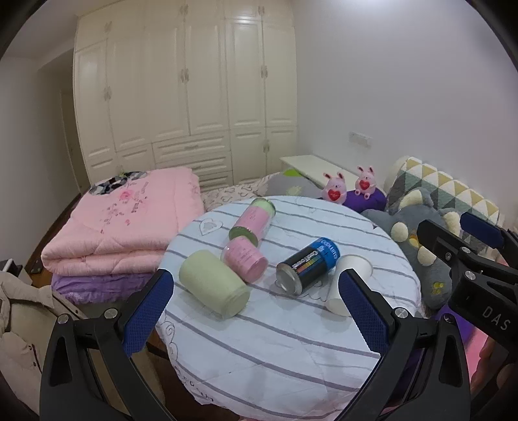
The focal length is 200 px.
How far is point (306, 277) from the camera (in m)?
0.296
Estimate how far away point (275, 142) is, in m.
2.087
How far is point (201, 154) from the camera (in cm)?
188.9
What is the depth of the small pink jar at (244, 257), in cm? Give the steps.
True size ≈ 8.3 cm
Edges: (228, 243), (262, 274)
Size in pixels = sqrt((262 - 228)^2 + (274 - 243)^2) = 46 px
Distance from the camera = focal length * true size / size in pixels = 200 * 8.3 / 46 = 36.1 cm
